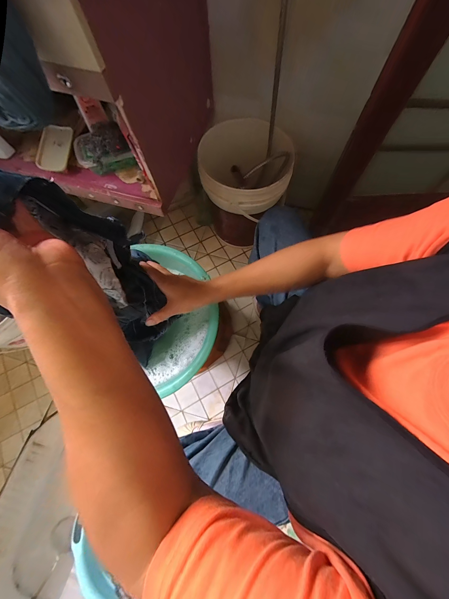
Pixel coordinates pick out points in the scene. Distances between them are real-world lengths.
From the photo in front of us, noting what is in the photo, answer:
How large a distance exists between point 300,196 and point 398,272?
0.909 meters

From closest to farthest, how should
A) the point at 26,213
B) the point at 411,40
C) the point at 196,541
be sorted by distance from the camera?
the point at 196,541, the point at 26,213, the point at 411,40

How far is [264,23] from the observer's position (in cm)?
44.9

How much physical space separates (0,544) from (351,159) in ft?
5.058

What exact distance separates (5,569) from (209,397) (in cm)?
76.6

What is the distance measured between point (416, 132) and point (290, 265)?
51.2 cm

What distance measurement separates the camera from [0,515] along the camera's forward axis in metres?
0.807

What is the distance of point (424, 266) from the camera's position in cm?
18.5

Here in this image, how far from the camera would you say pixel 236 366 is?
33.89 inches

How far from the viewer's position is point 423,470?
13.5cm

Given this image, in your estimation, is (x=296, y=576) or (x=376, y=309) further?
(x=376, y=309)

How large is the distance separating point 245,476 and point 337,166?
77.6 centimetres

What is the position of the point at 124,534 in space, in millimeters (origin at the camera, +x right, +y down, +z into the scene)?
(-63, 149, 162)

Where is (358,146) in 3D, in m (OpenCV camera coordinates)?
(0.341, -0.392, 0.534)

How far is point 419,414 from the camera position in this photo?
0.509 feet

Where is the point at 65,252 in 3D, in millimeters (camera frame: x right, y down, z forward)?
(-117, -36, 174)

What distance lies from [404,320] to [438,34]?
558 mm

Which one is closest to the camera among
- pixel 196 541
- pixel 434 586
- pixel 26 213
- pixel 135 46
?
pixel 434 586

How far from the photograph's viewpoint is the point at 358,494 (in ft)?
0.493

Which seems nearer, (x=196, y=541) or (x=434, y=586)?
(x=434, y=586)

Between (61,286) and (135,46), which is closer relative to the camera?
(61,286)

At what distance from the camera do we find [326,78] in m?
0.663

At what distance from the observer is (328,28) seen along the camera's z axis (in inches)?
20.01
